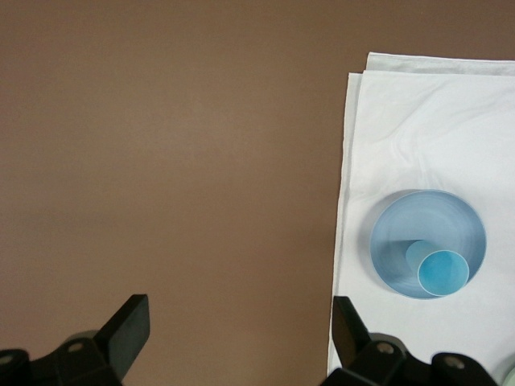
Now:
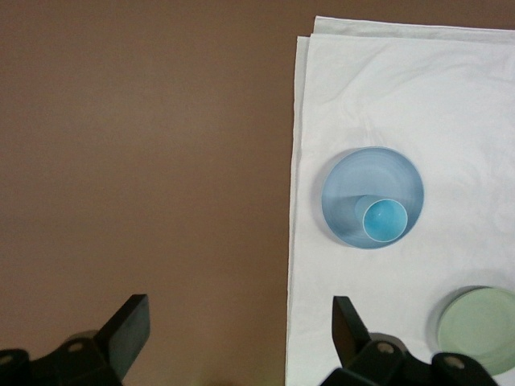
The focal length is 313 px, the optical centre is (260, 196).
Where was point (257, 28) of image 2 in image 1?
[307, 65]
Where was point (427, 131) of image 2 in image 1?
[490, 173]
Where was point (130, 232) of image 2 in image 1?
[170, 267]
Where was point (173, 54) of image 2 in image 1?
[221, 90]
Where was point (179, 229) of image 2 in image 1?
[219, 266]
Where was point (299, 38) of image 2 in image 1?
[351, 74]
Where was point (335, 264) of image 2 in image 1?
[382, 312]
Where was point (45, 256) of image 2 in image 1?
[87, 285]
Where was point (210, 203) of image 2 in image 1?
[252, 241]
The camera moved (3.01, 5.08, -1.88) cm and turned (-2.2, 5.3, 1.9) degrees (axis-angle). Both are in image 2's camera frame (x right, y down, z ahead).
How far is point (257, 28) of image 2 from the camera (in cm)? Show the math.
Match in image 1: (307, 65)
Lens distortion: small
Corrected for the turn = (307, 65) rotated by (2.2, -5.3, -1.9) degrees = (274, 51)
Disparity in y = 51 - 28 = 23 px
Pixels from centre = 51 - 196 = -145 px
Depth = (focal length * move down - pixels from centre * move ahead) / disparity = (313 * 5.08 - (-145) * (-1.88)) / 23 = (1590.04 - 272.6) / 23 = 1317.44 / 23 = 57.3 cm
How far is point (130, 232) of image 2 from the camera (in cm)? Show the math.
Match in image 1: (170, 267)
Lens distortion: small
Corrected for the turn = (170, 267) rotated by (2.2, -5.3, -1.9) degrees = (141, 260)
Disparity in y = 260 - 232 = 28 px
Pixels from centre = 260 - 196 = 64 px
Depth = (focal length * move down - pixels from centre * move ahead) / disparity = (313 * 5.08 - 64 * (-1.88)) / 28 = (1590.04 - (-120.32)) / 28 = 1710.36 / 28 = 61.1 cm
